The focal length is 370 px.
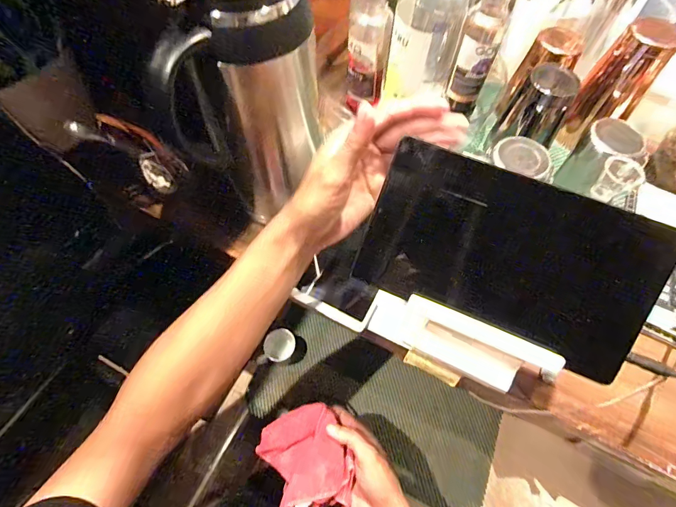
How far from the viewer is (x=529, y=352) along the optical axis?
0.290 m

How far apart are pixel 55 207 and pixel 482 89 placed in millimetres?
615

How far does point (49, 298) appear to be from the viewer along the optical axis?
20.01 inches

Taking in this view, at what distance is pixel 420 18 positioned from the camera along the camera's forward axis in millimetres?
504

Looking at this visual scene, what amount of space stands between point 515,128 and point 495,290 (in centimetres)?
25.9

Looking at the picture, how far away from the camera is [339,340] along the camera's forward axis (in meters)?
0.718

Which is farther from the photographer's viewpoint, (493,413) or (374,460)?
(493,413)

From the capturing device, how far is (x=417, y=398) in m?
0.678

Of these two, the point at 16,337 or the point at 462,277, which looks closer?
the point at 462,277

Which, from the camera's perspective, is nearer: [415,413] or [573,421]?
[573,421]

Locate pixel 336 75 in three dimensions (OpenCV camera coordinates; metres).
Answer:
(-0.001, -0.317, 0.646)

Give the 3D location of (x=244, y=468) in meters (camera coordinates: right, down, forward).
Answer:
(-0.158, 0.368, 0.652)

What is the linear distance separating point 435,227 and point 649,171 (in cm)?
38.0

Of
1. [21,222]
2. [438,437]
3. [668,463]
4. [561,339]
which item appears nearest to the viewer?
[561,339]

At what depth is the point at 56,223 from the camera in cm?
49.0

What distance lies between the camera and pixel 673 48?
417mm

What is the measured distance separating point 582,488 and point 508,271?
1.728 ft

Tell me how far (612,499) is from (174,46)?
0.858m

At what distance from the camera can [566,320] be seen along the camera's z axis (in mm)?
306

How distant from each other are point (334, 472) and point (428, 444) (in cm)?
27.7

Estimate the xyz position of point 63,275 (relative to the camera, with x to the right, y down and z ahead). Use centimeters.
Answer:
(-36.9, 2.9, 51.6)

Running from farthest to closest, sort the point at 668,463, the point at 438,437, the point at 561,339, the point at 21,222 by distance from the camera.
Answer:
the point at 438,437, the point at 21,222, the point at 668,463, the point at 561,339

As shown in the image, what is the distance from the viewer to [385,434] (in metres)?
0.662
